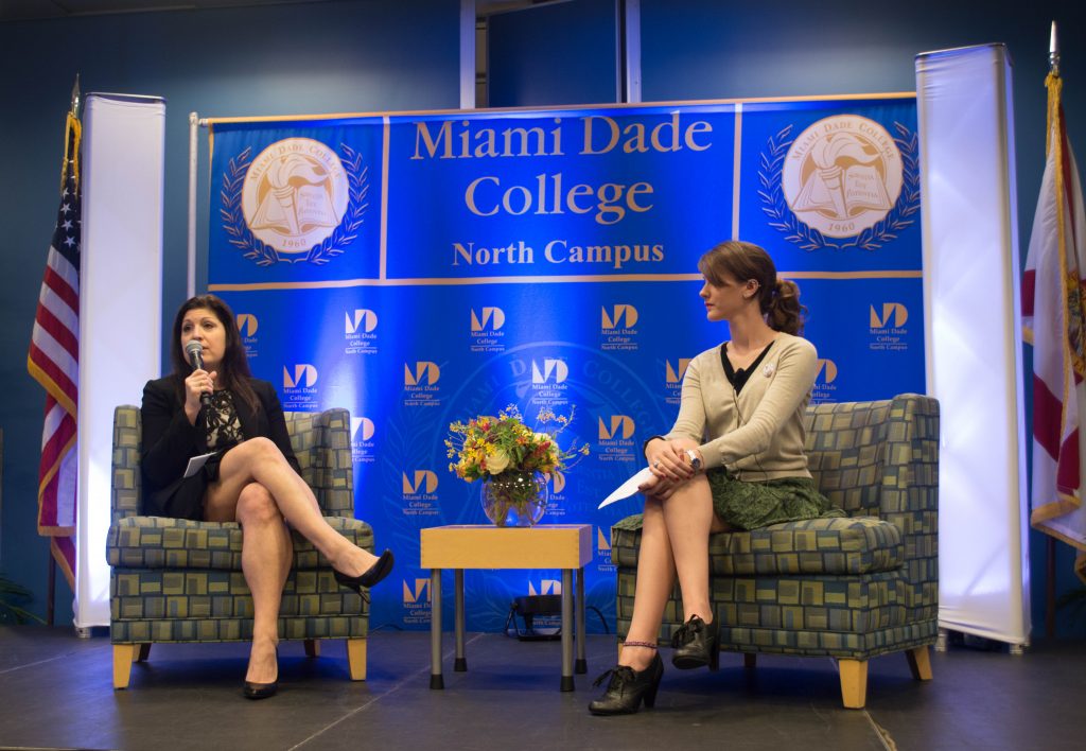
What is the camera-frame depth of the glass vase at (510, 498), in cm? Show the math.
Edge pixels: (480, 498), (547, 498)
Actual size across the line of sight ≈ 19.9 cm
Apparent size = 547 - 480 = 67 px
Focal length ≈ 1170 px
Depth = focal length · actual size / apparent size = 1170 · 19.9 / 67 = 347.5 cm
